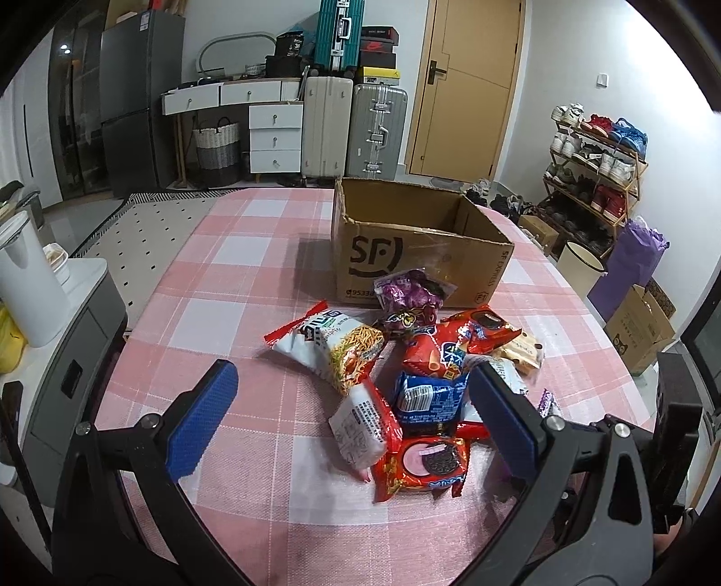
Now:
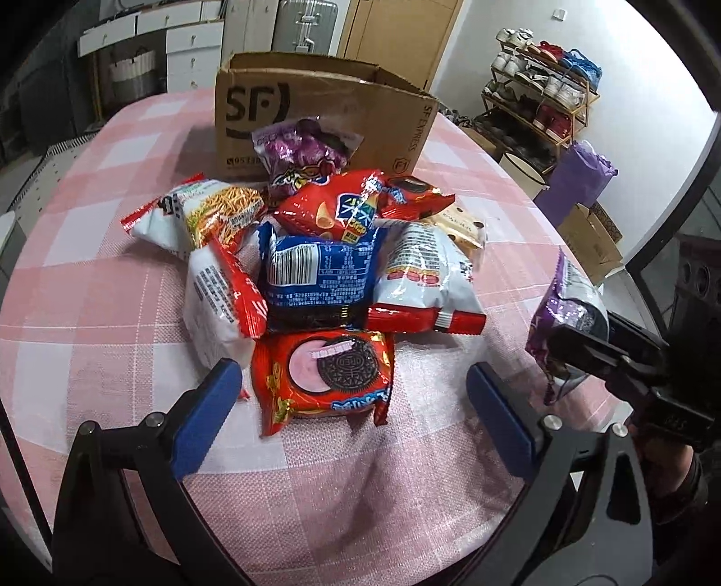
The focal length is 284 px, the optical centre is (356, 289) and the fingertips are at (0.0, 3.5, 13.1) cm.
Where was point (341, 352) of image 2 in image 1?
[438, 451]
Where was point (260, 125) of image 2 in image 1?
[377, 269]
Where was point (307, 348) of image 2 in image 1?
[416, 448]
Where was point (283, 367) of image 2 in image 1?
[399, 460]
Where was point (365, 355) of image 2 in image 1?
[452, 453]
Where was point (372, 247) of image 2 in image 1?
[465, 386]
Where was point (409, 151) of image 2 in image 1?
[488, 286]
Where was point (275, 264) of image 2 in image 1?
[406, 399]
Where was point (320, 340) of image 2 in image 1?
[424, 443]
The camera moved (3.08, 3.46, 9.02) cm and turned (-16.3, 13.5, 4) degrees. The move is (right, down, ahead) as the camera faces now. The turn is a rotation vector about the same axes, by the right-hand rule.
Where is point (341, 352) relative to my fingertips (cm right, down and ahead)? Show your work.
Match in image 1: (438, 451)
Lens distortion: too large to triangulate
Estimated depth ≈ 15.1 cm
Right of the camera = (x - centre x) * depth / focal length = (341 - 356) * 15.1 / 284 = -0.8 cm
Down from the camera = (y - centre y) * depth / focal length = (352 - 289) * 15.1 / 284 = 3.3 cm
Offset = (right, down, depth) - fingertips = (-0.8, 3.3, 15.1) - (0.0, 3.5, 13.1) = (-0.8, -0.2, 2.0) cm
Between the fingers? no
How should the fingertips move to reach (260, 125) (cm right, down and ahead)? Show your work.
Match in image 1: (377, 269)
Lens distortion: too large to triangulate
Estimated depth ≈ 21.8 cm
Right of the camera ≈ -8.9 cm
Down from the camera ≈ -15.1 cm
Offset = (right, down, depth) - fingertips = (-8.9, -15.1, 21.8) - (0.0, 3.5, 13.1) = (-8.9, -18.6, 8.7) cm
Between the fingers? no
